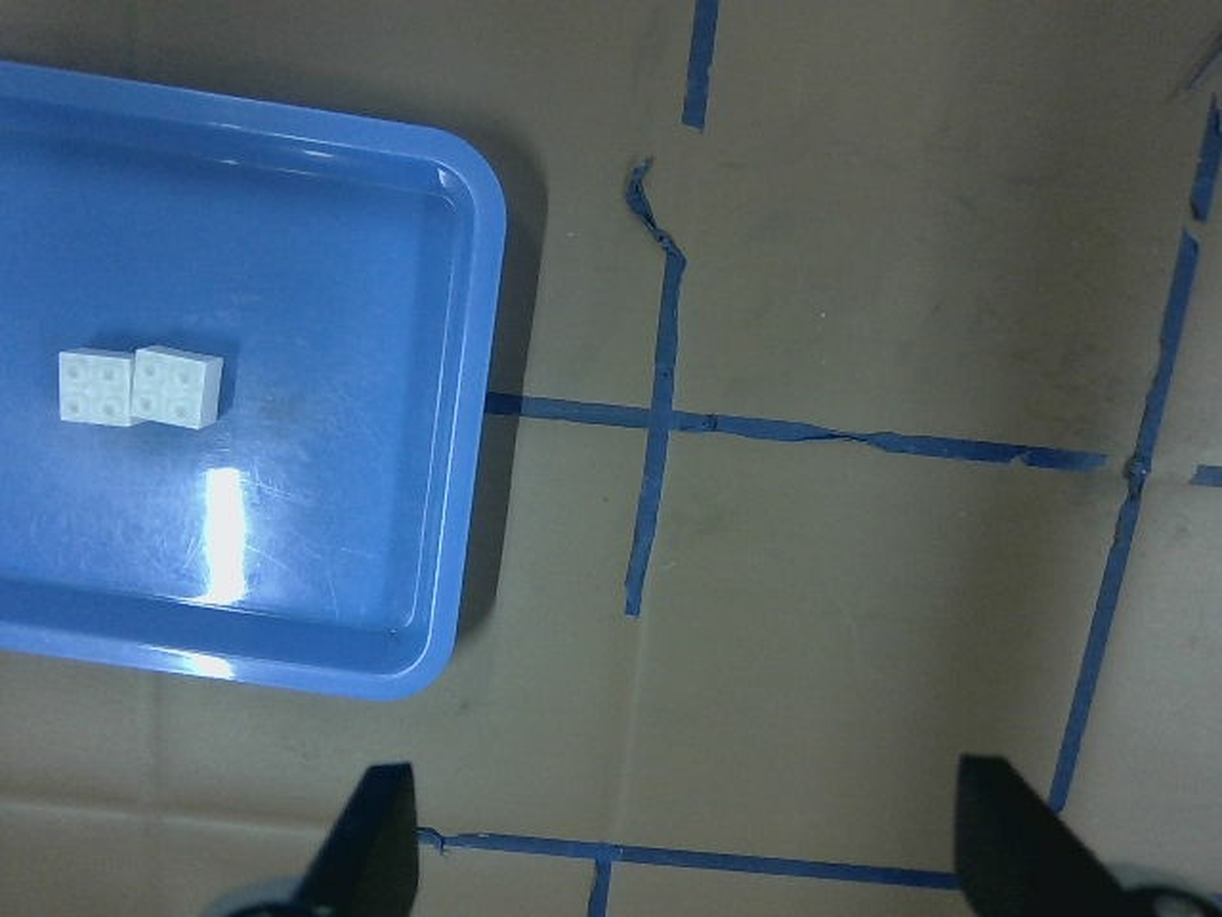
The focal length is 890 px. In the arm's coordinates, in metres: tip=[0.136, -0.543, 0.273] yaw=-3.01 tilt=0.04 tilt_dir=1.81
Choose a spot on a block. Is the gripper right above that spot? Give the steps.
Block: at (176, 383)
Going straight down, the gripper lands at: (637, 490)
Offset right in the image ≈ -0.211 m
Offset up in the image ≈ 0.059 m
Image right, in the arm's axes = (cos(yaw), sin(yaw)) = (cos(-3.01), sin(-3.01)) = (-0.991, -0.131)
Image up, in the arm's axes = (-sin(yaw), cos(yaw)) = (0.131, -0.991)
Move = offset right * image right + offset up * image up = -0.211 * (-0.991, -0.131) + 0.059 * (0.131, -0.991) = (0.217, -0.031) m
Goal = tip + move = (0.136, -0.543) + (0.217, -0.031) = (0.353, -0.574) m
Length of the move = sqrt(0.217^2 + (-0.031)^2) = 0.219 m
Lined up (within 0.02 m)? 0.219 >= 0.02, so no
